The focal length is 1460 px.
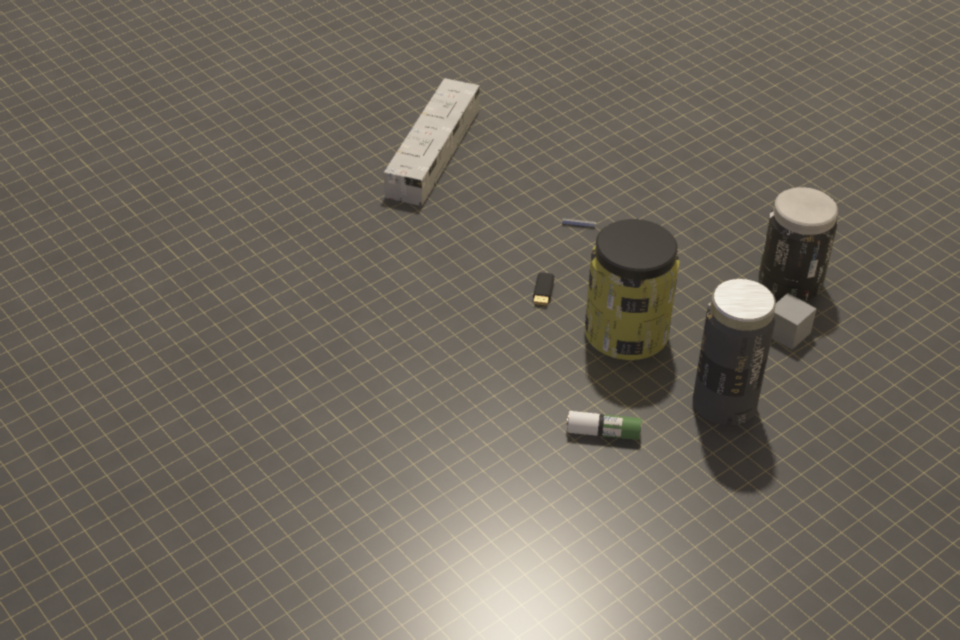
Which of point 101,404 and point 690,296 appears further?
point 690,296

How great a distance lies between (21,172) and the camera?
1705 millimetres

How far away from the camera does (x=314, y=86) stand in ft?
6.059

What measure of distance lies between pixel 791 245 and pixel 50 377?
30.09 inches

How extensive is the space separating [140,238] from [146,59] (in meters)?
0.367

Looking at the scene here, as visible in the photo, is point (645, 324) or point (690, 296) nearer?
point (645, 324)

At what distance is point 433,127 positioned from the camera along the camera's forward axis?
1720 millimetres

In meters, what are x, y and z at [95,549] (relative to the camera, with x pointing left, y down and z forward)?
(0.343, 0.205, 1.299)

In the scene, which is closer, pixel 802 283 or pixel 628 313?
pixel 628 313

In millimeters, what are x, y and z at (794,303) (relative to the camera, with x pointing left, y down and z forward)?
(-325, -17, 1505)

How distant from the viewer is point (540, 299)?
1.545 meters

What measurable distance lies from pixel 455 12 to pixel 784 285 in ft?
2.249

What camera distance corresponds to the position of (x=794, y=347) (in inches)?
59.31

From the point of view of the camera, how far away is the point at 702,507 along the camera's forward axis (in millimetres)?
1347

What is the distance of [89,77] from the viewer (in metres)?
1.853

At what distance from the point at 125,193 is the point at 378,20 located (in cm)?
47.2

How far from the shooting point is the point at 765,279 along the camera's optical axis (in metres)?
1.557
